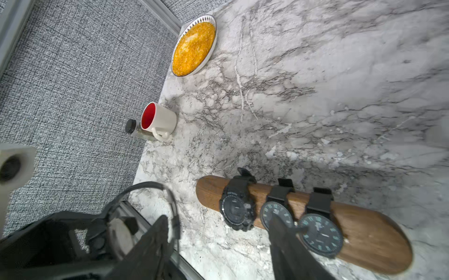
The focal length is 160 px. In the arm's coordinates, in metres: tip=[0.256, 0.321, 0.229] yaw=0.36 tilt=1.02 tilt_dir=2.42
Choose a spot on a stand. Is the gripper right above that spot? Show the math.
Stand: at (364, 232)
Going straight down, the gripper lands at: (300, 213)
Error right in the picture ≈ 0.072 m
Error up in the picture ≈ -0.011 m
Picture right, in the arm's axes = (cos(yaw), sin(yaw)) = (cos(0.36), sin(0.36)) = (0.936, 0.352)
Picture up, in the arm's axes = (-sin(yaw), cos(yaw)) = (-0.352, 0.936)
Move = error right · picture right + error up · picture up = 0.072 · (0.936, 0.352) + (-0.011) · (-0.352, 0.936) = (0.071, 0.015) m
Target = tip + move = (0.256, 0.321) + (0.071, 0.015) = (0.327, 0.336) m
Distance to move = √(0.071² + 0.015²) = 0.073 m
Lined up (within 0.02 m)? 0.073 ≥ 0.02, so no
